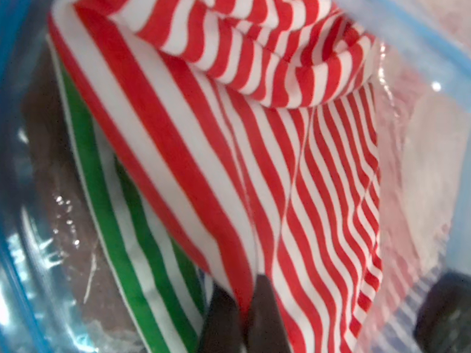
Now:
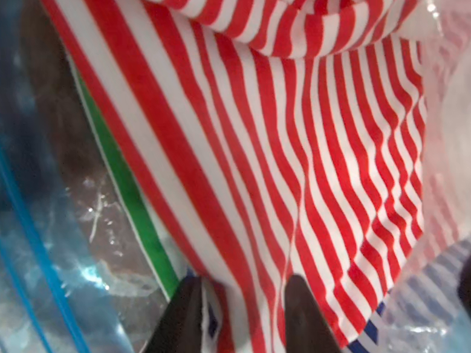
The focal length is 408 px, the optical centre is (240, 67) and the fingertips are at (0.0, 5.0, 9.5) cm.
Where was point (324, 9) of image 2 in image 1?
[310, 61]
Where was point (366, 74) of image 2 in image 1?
[351, 121]
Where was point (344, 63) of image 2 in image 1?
[332, 111]
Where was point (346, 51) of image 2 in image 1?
[332, 100]
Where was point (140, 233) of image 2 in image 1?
[125, 290]
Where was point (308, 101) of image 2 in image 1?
[309, 148]
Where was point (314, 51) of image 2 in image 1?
[307, 101]
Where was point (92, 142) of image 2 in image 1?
[85, 209]
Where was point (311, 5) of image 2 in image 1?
[298, 58]
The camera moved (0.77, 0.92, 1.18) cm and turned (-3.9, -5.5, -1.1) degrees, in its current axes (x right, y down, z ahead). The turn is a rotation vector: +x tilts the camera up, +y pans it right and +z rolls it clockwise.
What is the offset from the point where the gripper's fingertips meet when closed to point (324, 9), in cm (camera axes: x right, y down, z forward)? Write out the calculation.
In image 1: (310, 61)
Lens distortion: small, but non-square pixels can throw off triangulation
Depth ≈ 14.9 cm
Right of the camera = (x − centre x) × depth ÷ focal length = (324 − 240) × 14.9 ÷ 408 = 3.1 cm
Down from the camera = (y − centre y) × depth ÷ focal length = (9 − 67) × 14.9 ÷ 408 = -2.1 cm
From the fingertips = (right, down, depth) − fingertips = (3.1, -2.1, 14.9) − (0.0, 5.0, 9.5) = (3.1, -7.1, 5.4) cm
Between the fingers? no
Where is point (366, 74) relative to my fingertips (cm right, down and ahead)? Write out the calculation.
In image 1: (351, 121)
Lens distortion: small, but non-square pixels can throw off triangulation
Depth ≈ 17.1 cm
Right of the camera = (x − centre x) × depth ÷ focal length = (366 − 240) × 17.1 ÷ 408 = 5.3 cm
Down from the camera = (y − centre y) × depth ÷ focal length = (74 − 67) × 17.1 ÷ 408 = 0.3 cm
From the fingertips = (right, down, depth) − fingertips = (5.3, 0.3, 17.1) − (0.0, 5.0, 9.5) = (5.3, -4.7, 7.6) cm
Between the fingers? no
